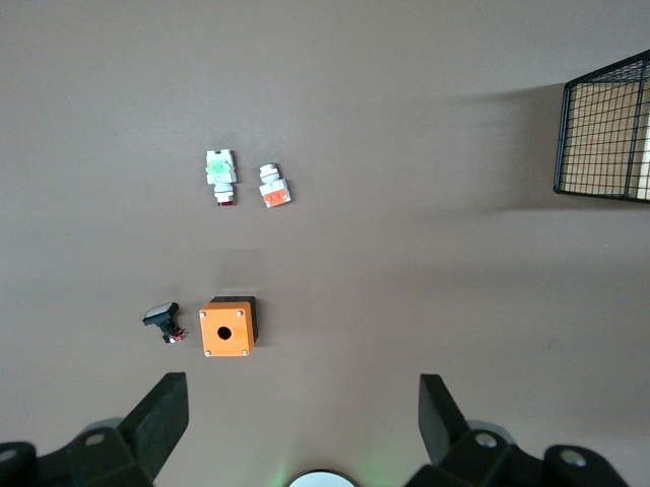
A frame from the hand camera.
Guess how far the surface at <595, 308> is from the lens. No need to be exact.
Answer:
The surface at <595, 308> sits about 62 centimeters away.
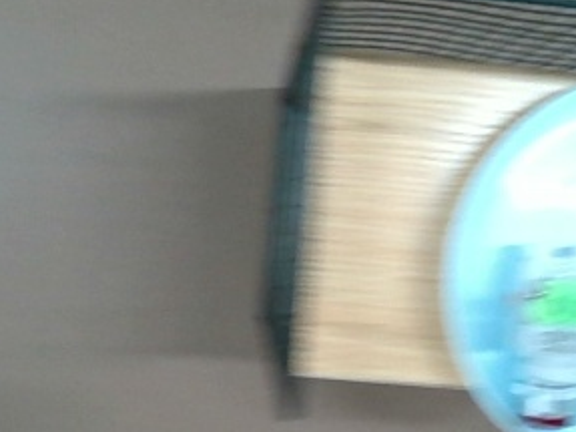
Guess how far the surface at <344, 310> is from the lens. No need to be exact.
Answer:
The surface at <344, 310> sits about 37 centimeters away.
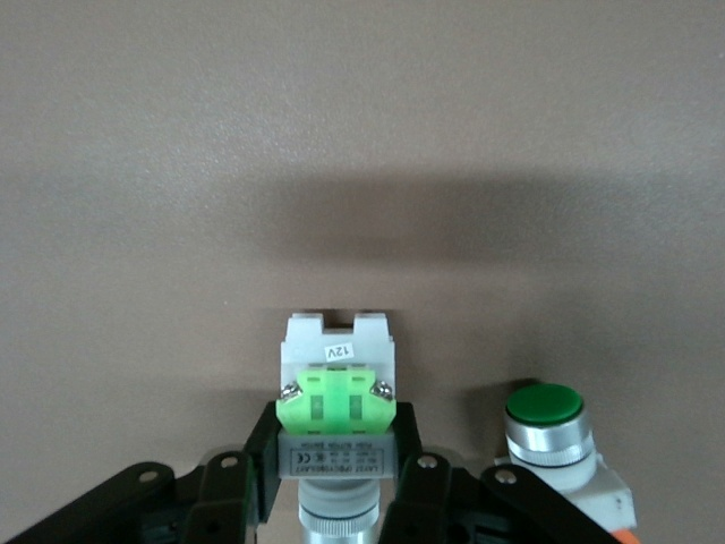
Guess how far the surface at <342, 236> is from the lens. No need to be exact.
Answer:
The surface at <342, 236> sits about 15 centimeters away.
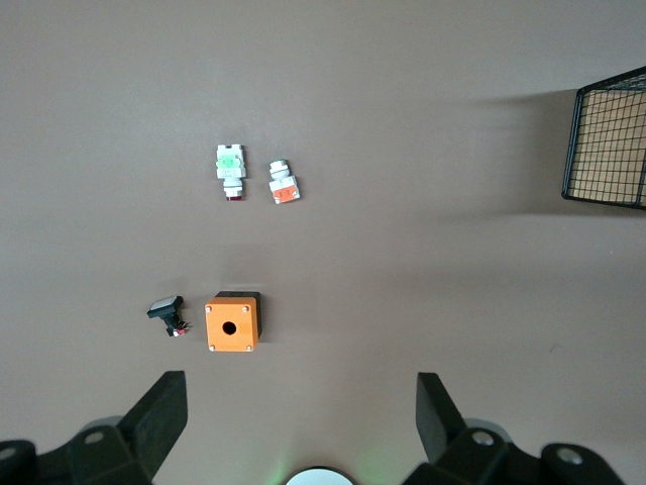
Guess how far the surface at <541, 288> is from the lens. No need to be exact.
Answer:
The surface at <541, 288> sits about 62 centimeters away.
